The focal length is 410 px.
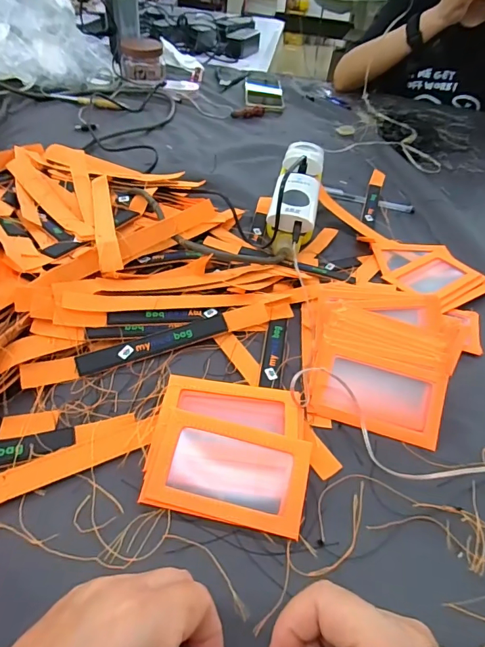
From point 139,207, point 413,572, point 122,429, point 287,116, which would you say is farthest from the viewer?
point 287,116

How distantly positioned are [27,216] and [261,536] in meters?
0.39

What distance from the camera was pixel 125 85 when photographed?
32.46 inches

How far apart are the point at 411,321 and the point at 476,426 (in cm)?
10.5

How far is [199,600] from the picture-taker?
197 mm

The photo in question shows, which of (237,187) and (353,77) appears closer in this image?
(237,187)

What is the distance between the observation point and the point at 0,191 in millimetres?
481

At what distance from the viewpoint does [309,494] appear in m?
0.30

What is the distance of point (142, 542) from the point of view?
0.26 metres

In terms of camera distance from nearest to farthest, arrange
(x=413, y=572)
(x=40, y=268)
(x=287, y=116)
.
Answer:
1. (x=413, y=572)
2. (x=40, y=268)
3. (x=287, y=116)

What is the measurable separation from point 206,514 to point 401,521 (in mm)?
138

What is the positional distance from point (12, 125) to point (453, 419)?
756 mm

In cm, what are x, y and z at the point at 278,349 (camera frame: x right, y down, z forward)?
(3.4, 2.4, 38.7)

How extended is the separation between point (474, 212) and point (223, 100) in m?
0.52

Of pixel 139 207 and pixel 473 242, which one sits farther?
pixel 473 242

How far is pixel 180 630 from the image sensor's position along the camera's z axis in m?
0.18

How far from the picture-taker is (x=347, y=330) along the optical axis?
0.37 m

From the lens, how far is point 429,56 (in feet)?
3.04

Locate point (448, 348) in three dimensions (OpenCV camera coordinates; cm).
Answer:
(18.7, 2.2, 37.4)

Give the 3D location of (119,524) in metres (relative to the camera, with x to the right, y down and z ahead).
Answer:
(-0.081, 0.131, 0.270)

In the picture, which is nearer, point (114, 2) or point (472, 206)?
point (472, 206)

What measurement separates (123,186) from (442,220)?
44.3 centimetres

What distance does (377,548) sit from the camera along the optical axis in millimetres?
276
